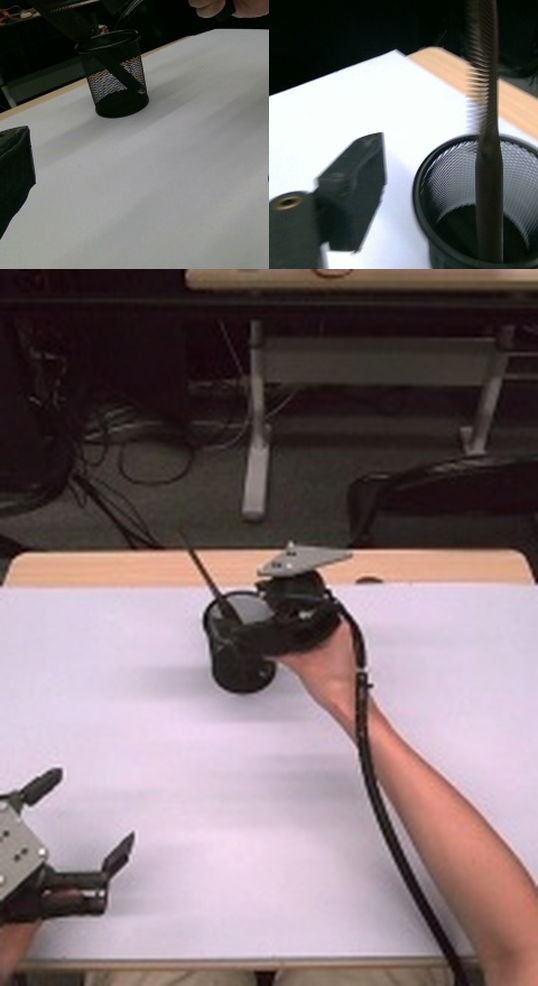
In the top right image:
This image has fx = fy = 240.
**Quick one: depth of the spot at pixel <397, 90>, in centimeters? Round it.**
39

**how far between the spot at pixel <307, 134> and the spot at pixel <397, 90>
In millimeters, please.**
142

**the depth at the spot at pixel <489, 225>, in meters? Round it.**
0.09

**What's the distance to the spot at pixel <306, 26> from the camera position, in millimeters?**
614

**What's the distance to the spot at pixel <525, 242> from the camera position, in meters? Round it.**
0.19

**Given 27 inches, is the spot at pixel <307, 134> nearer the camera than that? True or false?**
true

